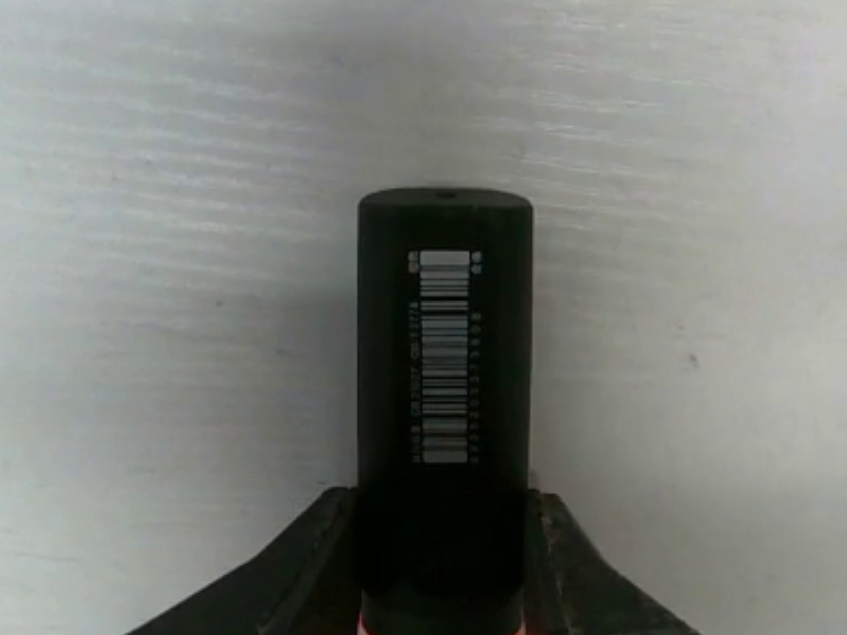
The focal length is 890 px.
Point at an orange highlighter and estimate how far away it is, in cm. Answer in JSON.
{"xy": [443, 252], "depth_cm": 12.3}
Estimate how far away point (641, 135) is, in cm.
12.8
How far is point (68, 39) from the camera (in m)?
0.12
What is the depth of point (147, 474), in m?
0.15
